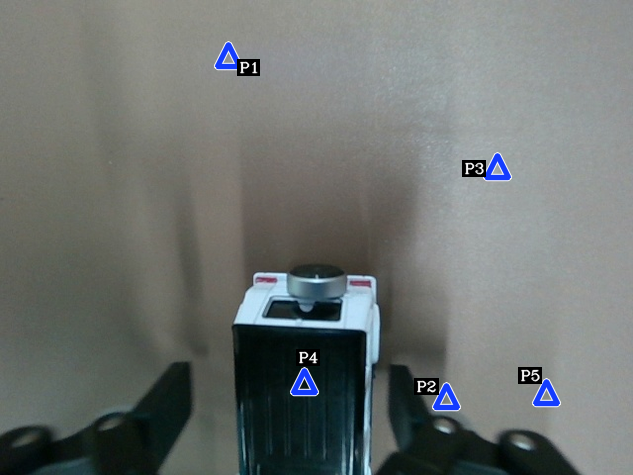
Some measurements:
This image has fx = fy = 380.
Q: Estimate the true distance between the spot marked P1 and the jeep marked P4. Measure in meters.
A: 0.125 m.
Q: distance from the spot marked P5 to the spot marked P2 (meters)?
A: 0.042 m.
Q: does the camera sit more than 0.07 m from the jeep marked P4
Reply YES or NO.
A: YES.
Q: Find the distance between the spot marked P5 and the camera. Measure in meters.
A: 0.164 m.
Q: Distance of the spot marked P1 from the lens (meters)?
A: 0.150 m.
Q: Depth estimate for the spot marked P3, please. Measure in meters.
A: 0.149 m.
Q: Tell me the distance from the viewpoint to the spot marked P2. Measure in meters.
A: 0.168 m.
